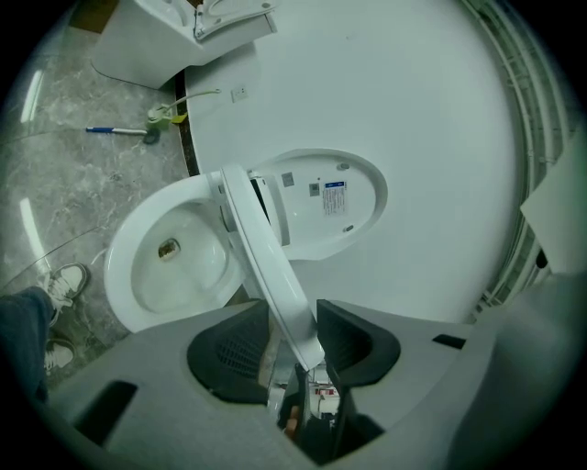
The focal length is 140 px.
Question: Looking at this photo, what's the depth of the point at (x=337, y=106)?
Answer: 46 cm

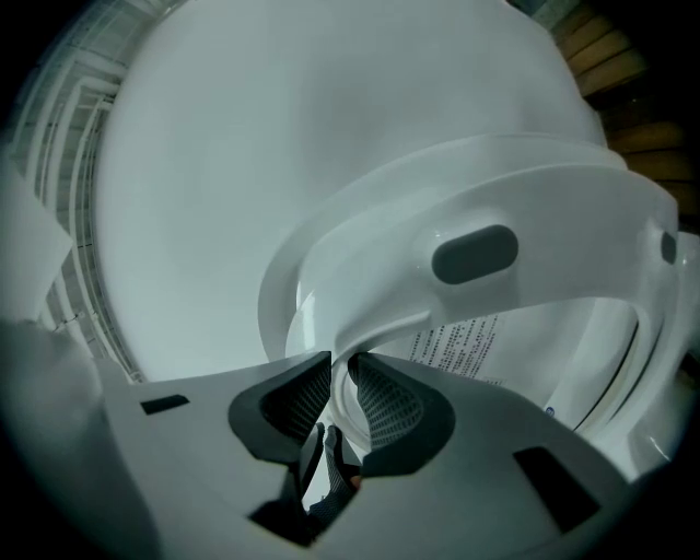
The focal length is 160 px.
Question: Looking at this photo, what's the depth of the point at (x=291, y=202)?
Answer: 21 cm

